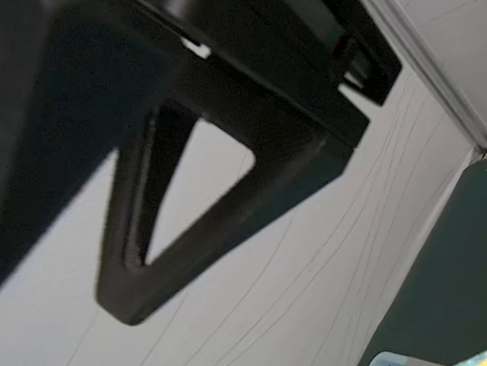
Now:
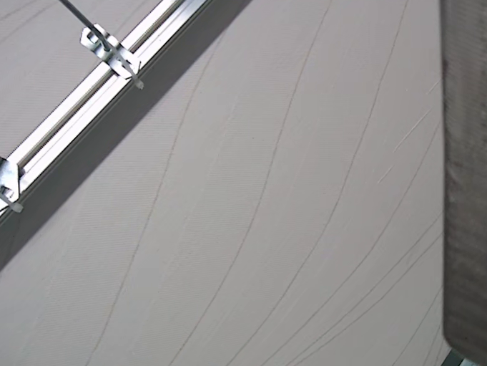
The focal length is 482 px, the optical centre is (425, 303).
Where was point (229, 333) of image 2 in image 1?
out of view
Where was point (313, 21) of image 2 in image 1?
hidden
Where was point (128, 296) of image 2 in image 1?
out of view
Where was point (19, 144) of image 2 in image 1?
out of view
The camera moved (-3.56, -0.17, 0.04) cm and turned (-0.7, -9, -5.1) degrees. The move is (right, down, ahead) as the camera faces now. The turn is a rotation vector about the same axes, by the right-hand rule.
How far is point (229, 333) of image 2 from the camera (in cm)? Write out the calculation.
Match in image 1: out of view, so can't triangulate
Depth by eye ~ 64.6 cm
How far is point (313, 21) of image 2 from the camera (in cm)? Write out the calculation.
Match in image 1: hidden, so can't triangulate
Depth by eye ~ 65.7 cm
